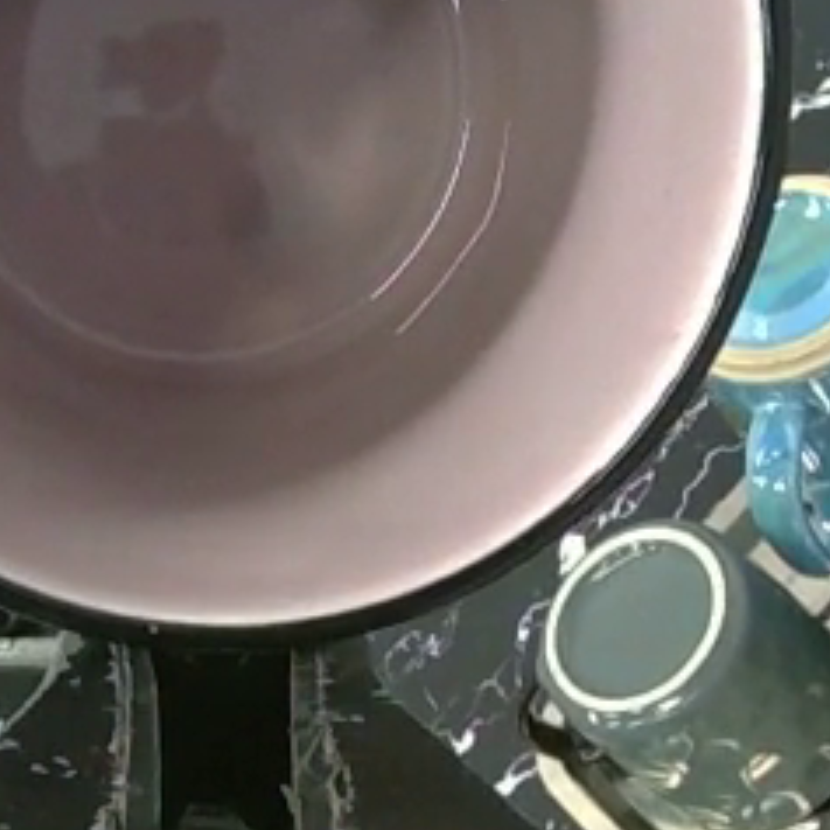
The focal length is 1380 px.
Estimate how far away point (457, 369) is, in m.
0.134
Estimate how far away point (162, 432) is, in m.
0.143
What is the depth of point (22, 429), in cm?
13.4
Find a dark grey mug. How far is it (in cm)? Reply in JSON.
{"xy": [681, 660], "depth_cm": 45.0}
